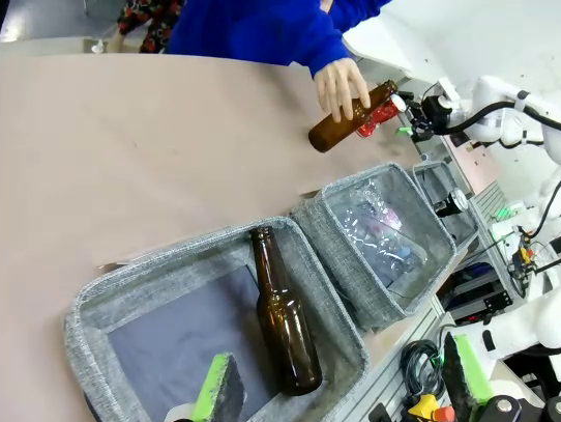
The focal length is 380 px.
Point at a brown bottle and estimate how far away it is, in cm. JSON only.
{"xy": [290, 346], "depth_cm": 40.3}
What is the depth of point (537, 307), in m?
0.812
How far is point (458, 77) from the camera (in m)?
3.083
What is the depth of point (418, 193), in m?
0.711
